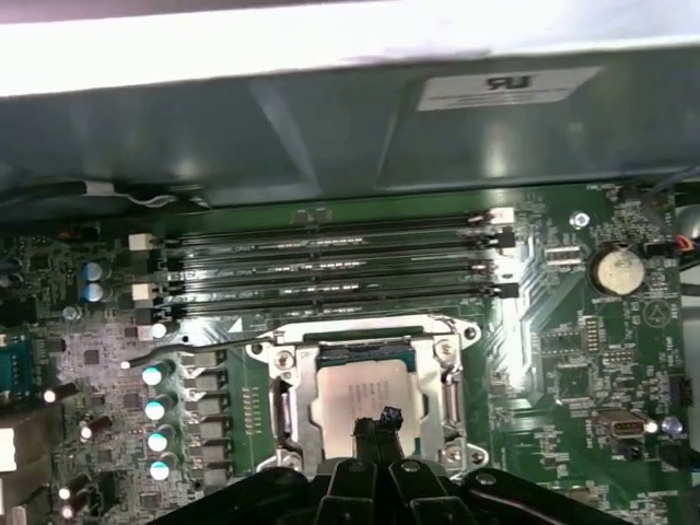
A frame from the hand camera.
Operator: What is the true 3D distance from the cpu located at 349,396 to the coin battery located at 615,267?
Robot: 12.9 cm
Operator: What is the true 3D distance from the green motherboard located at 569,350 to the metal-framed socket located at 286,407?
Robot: 12.9 cm
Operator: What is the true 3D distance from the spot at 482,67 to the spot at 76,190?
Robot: 13.5 cm
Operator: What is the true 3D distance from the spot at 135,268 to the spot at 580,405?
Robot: 20.3 cm
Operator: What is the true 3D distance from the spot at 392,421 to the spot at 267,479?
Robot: 5.9 cm
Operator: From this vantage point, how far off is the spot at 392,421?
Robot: 15.3 cm
